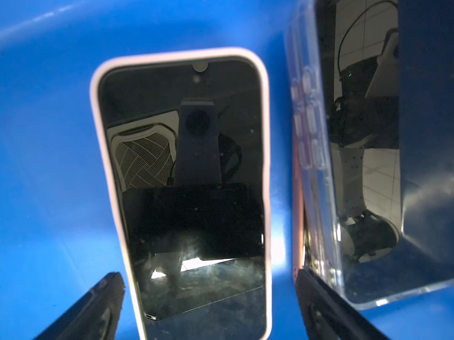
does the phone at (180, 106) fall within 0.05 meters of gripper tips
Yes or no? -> no
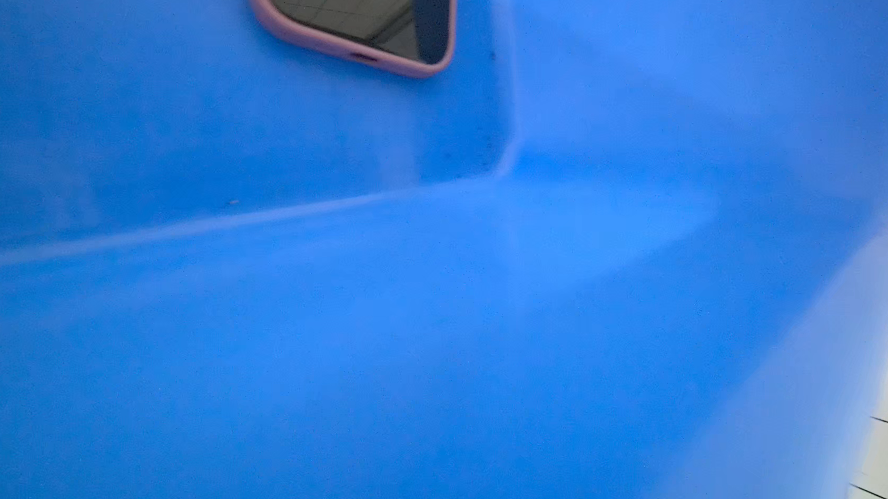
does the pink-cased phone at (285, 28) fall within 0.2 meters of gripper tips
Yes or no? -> yes
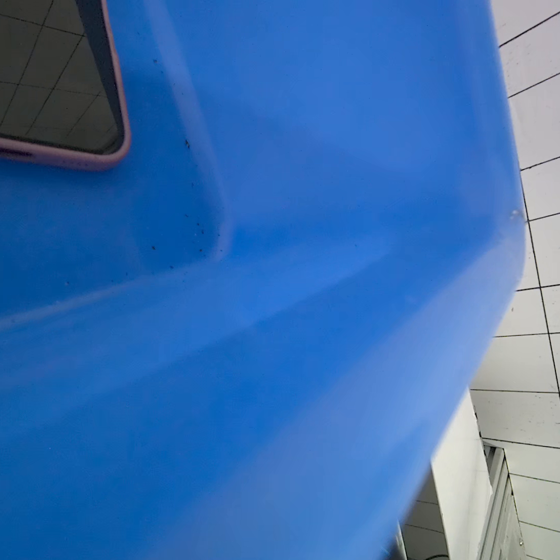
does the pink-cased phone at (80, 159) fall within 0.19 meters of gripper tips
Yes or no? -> yes
